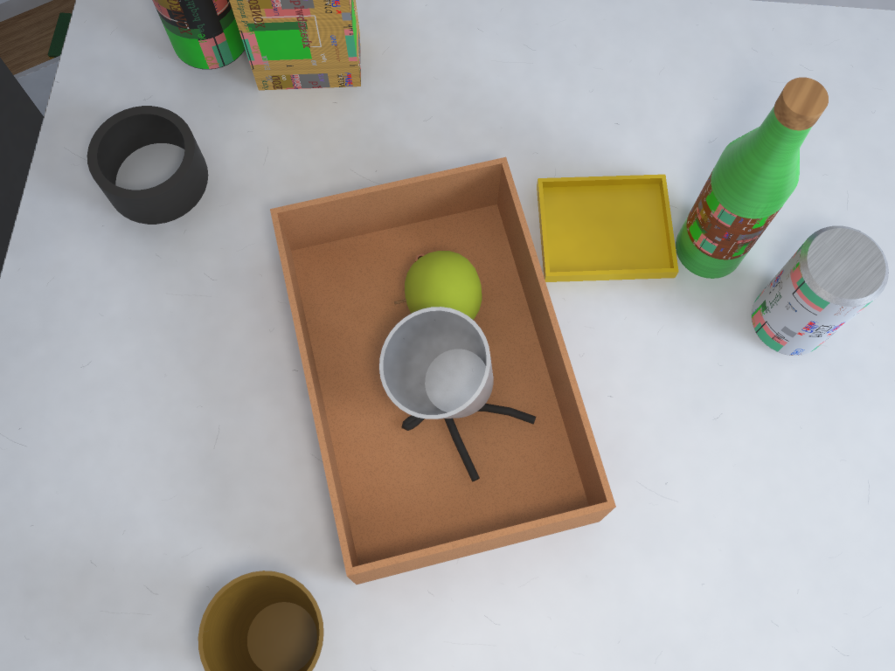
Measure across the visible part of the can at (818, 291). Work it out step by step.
Physical size: about 6.6 cm
Opposite edges: (791, 258), (845, 323)
Apparent size = sqrt((845 - 791)^2 + (323 - 258)^2) = 85 px
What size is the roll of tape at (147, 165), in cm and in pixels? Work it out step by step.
Physical size: about 10.4 cm
Opposite edges: (120, 111), (174, 219)
Apparent size = sqrt((174 - 120)^2 + (219 - 111)^2) = 121 px
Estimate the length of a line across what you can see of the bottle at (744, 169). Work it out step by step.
Physical size: about 5.8 cm
Opposite edges: (722, 153), (785, 199)
Apparent size = sqrt((785 - 722)^2 + (199 - 153)^2) = 78 px
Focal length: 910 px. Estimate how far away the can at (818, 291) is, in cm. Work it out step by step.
Distance from the camera = focal length * physical size / apparent size = 910 * 6.6 / 85 = 70.7 cm
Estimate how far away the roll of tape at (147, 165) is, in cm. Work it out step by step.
Distance from the camera = focal length * physical size / apparent size = 910 * 10.4 / 121 = 78.2 cm
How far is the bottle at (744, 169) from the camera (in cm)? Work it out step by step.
Distance from the camera = focal length * physical size / apparent size = 910 * 5.8 / 78 = 67.7 cm
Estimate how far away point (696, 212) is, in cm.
74.7
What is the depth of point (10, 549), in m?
0.721
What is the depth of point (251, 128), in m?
0.853
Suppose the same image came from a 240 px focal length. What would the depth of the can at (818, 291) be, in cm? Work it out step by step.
Distance from the camera = focal length * physical size / apparent size = 240 * 6.6 / 85 = 18.6 cm
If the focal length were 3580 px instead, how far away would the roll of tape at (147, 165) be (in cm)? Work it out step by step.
Distance from the camera = focal length * physical size / apparent size = 3580 * 10.4 / 121 = 307.7 cm
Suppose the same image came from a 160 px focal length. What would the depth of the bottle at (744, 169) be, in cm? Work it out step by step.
Distance from the camera = focal length * physical size / apparent size = 160 * 5.8 / 78 = 11.9 cm
